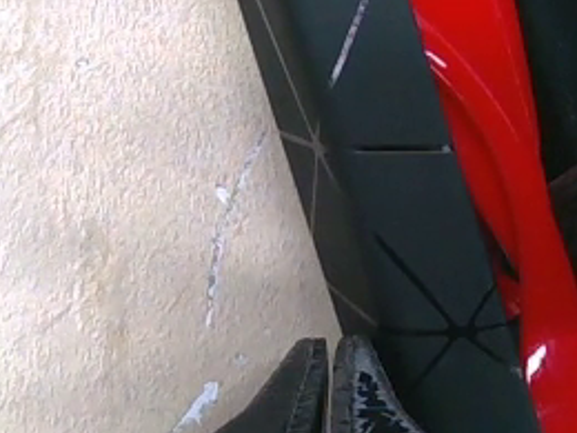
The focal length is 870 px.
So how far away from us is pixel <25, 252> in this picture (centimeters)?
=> The depth is 14.6 centimeters.
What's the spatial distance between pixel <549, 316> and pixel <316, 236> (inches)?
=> Close to 1.7 inches.
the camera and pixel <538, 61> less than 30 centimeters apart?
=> Yes.
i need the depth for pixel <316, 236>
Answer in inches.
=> About 6.1 inches.
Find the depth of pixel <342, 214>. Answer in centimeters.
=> Approximately 13.7 centimeters.
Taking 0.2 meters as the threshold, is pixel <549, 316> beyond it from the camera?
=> No.
